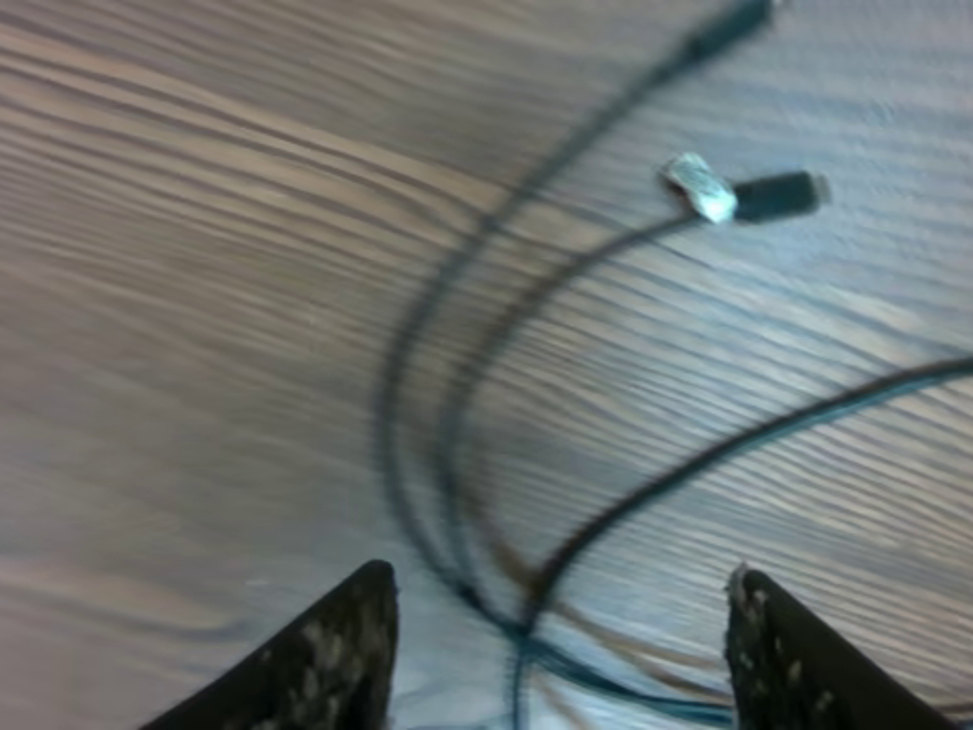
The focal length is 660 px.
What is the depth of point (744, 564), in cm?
21.4
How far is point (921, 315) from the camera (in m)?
0.200
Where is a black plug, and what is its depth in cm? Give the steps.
Location: (783, 195)
Edge pixels: (736, 203), (828, 189)
Size in the image = √((828 − 736)² + (203 − 189)²) = 93 px
Actual size ≈ 2.8 cm
Distance from the camera = focal length × actual size / size in the image = 660 × 2.8 / 93 = 19.9 cm
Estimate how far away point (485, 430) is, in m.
0.209
